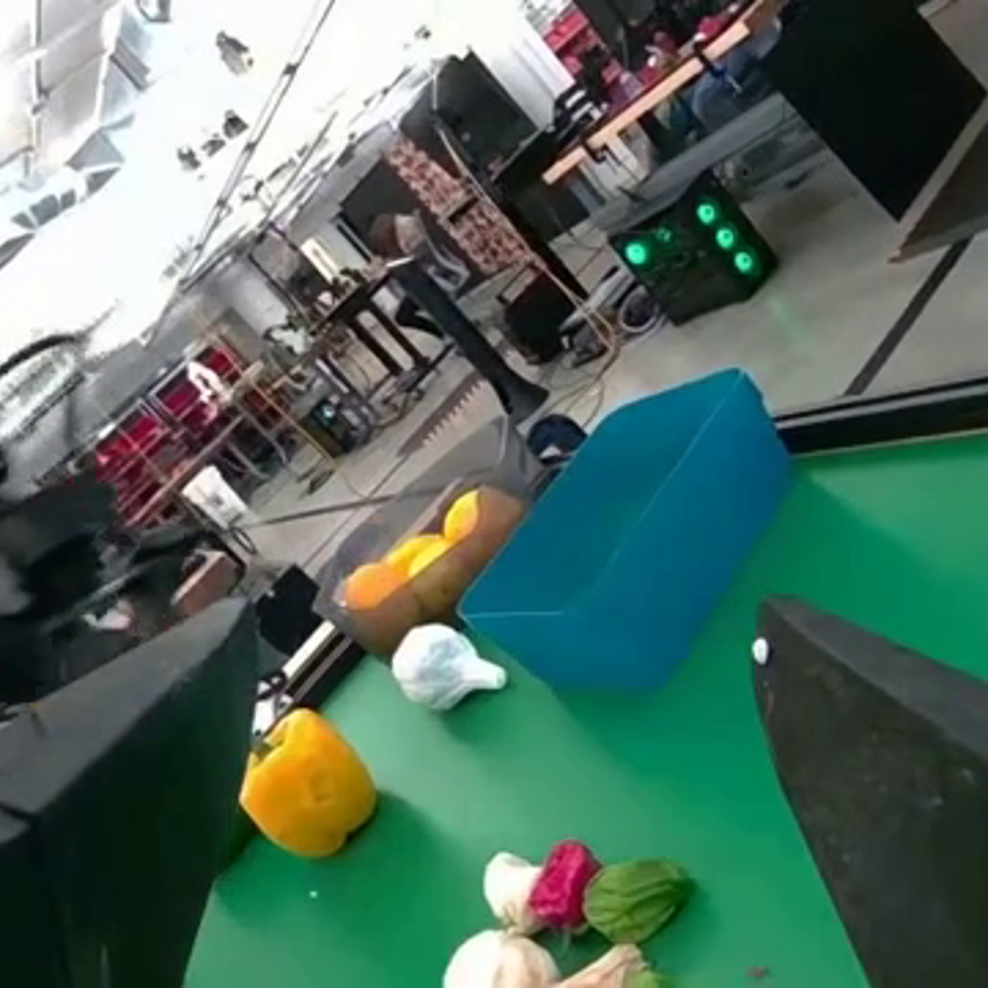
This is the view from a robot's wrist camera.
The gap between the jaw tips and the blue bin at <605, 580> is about 32.5 cm.
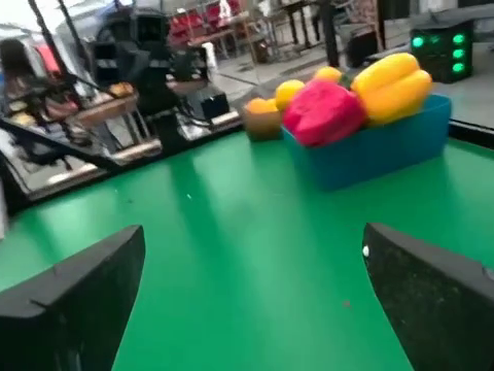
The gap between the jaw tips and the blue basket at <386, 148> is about 37.3 cm.
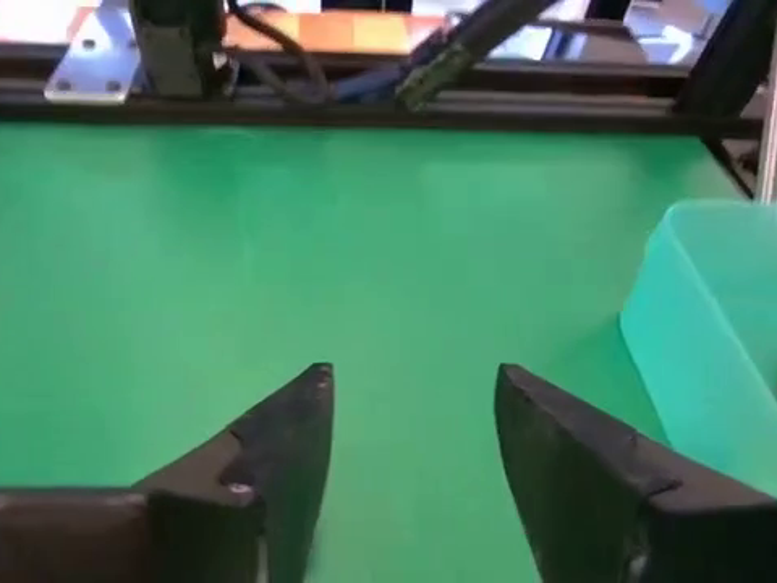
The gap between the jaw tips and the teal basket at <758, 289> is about 25.6 cm.
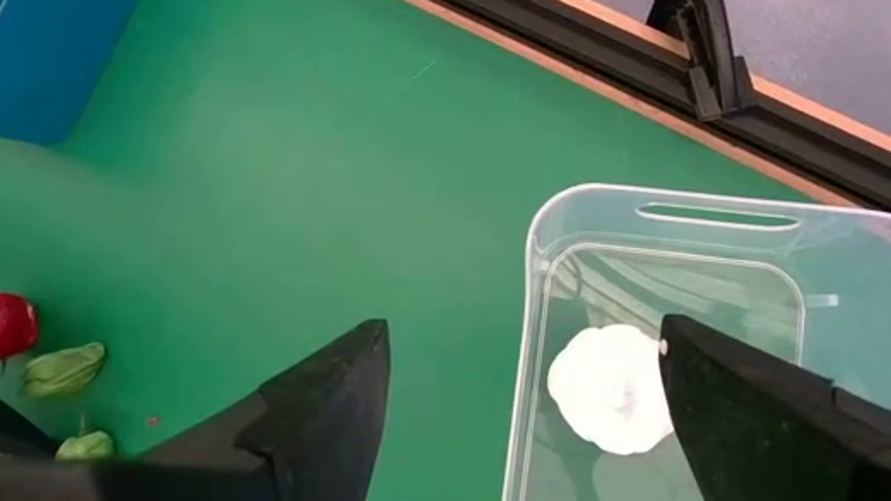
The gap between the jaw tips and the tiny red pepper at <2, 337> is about 30.3 cm.
